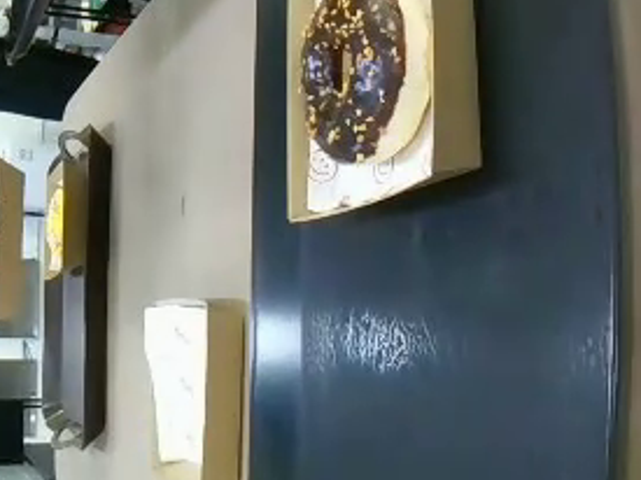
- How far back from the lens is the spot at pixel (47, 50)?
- Depth: 292.2 centimetres.
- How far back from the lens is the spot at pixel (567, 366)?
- Depth: 30.9 centimetres.
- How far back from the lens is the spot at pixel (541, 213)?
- Depth: 32.9 centimetres.
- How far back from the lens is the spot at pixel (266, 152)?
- Depth: 51.8 centimetres.
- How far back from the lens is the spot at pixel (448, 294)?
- Depth: 37.9 centimetres.
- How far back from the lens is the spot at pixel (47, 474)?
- Depth: 210.7 centimetres.
